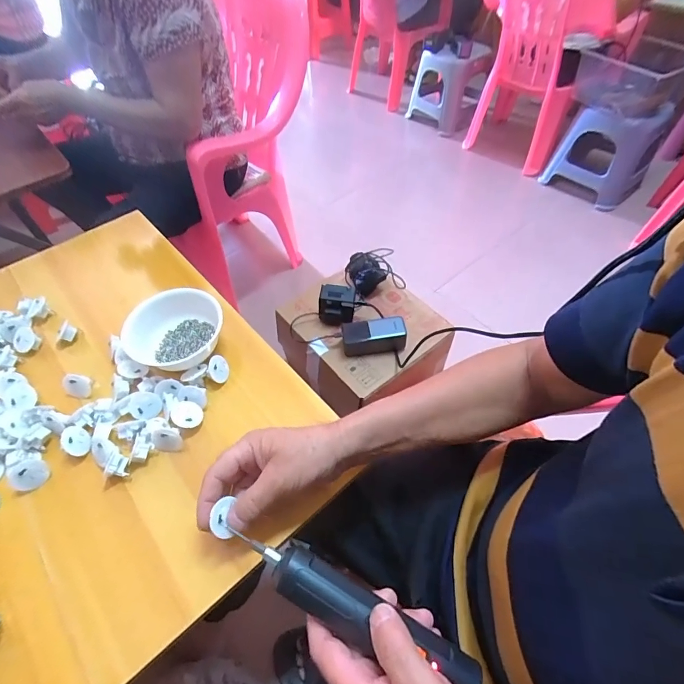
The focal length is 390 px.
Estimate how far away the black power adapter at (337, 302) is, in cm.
84.6
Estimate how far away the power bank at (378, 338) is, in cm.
81.4
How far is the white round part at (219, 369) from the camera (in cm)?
47.0
